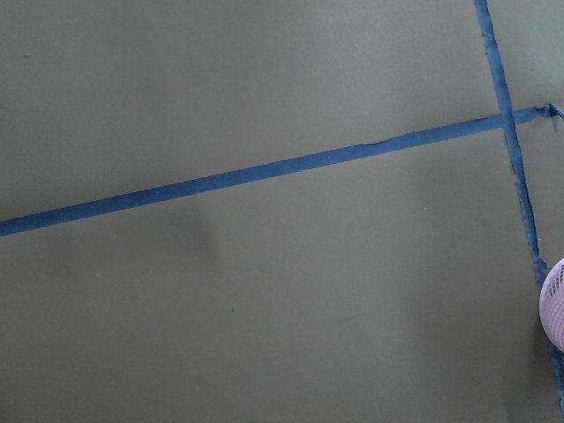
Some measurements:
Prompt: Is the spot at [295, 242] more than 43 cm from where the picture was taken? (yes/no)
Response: no

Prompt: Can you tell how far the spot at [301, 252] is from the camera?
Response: approx. 29.1 cm

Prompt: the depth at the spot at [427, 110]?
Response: approx. 29.8 cm

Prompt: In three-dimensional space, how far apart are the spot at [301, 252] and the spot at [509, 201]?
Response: approx. 15.9 cm

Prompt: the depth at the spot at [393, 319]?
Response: approx. 29.5 cm

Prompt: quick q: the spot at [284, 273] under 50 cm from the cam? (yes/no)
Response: yes

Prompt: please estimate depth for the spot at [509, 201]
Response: approx. 30.1 cm

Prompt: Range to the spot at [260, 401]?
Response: approx. 28.9 cm

